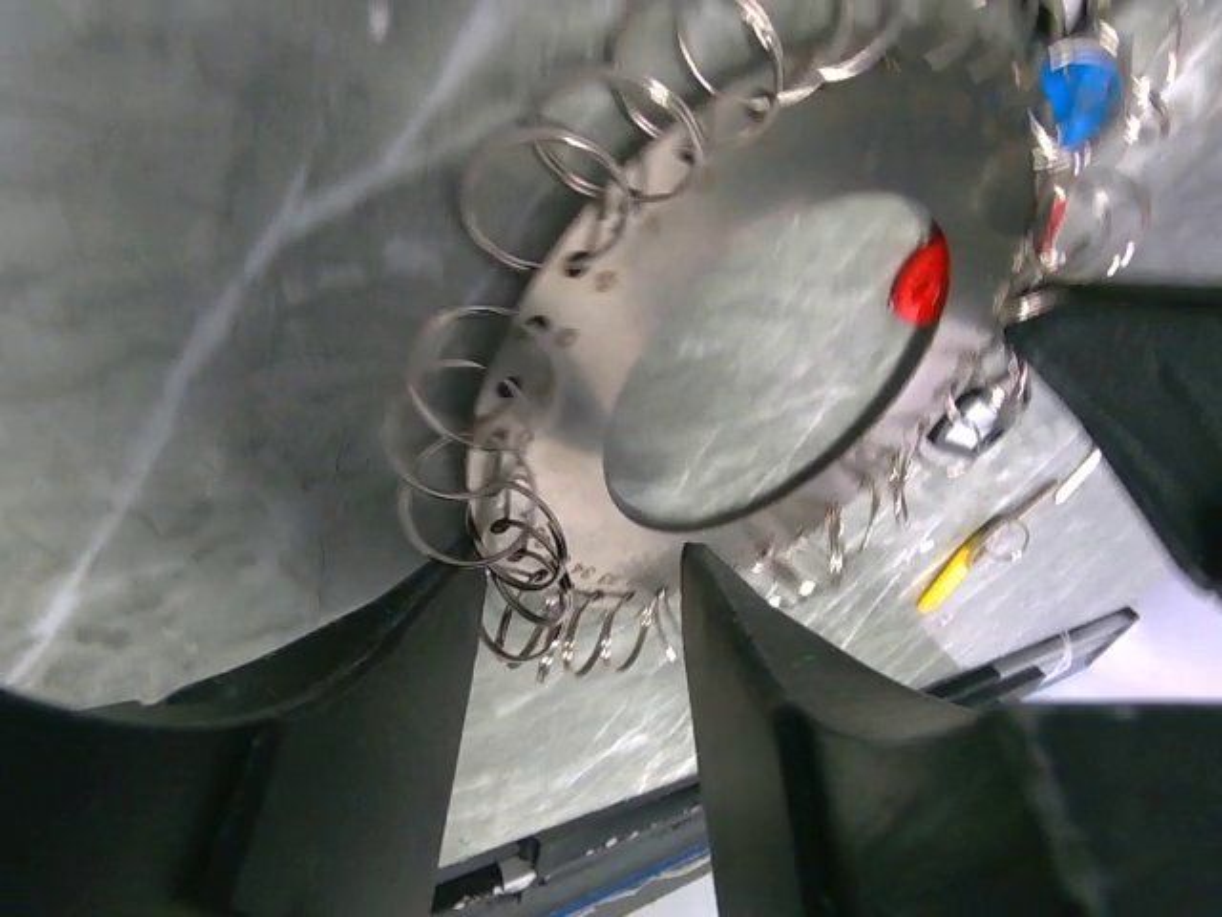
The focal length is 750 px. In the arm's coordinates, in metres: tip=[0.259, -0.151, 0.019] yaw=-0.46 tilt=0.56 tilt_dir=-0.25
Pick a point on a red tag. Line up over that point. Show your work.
Red tag: at (923, 281)
Spot straight below the gripper: (557, 522)
Error right in the picture ≈ 0.091 m
Error up in the picture ≈ 0.032 m
Picture right, in the arm's axes = (cos(yaw), sin(yaw)) = (cos(-0.46), sin(-0.46)) = (0.896, -0.444)
Picture up, in the arm's axes = (-sin(yaw), cos(yaw)) = (0.444, 0.896)
Move = error right × picture right + error up × picture up = 0.091 × (0.896, -0.444) + 0.032 × (0.444, 0.896) = (0.096, -0.012) m
Goal = tip + move = (0.259, -0.151) + (0.096, -0.012) = (0.355, -0.163) m
Length of the move = √(0.096² + (-0.012)²) = 0.097 m
Lined up before the move (within 0.02 m)? 0.097 ≥ 0.02, so no
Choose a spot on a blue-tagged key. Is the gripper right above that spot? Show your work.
Blue-tagged key: at (1079, 86)
Spot straight below the gripper: (557, 522)
Error right in the picture ≈ 0.115 m
Error up in the picture ≈ 0.069 m
Picture right, in the arm's axes = (cos(yaw), sin(yaw)) = (cos(-0.46), sin(-0.46)) = (0.896, -0.444)
Picture up, in the arm's axes = (-sin(yaw), cos(yaw)) = (0.444, 0.896)
Move = error right × picture right + error up × picture up = 0.115 × (0.896, -0.444) + 0.069 × (0.444, 0.896) = (0.134, 0.011) m
Goal = tip + move = (0.259, -0.151) + (0.134, 0.011) = (0.393, -0.140) m
Length of the move = √(0.134² + 0.011²) = 0.134 m
Lined up (within 0.02 m)? 0.134 ≥ 0.02, so no
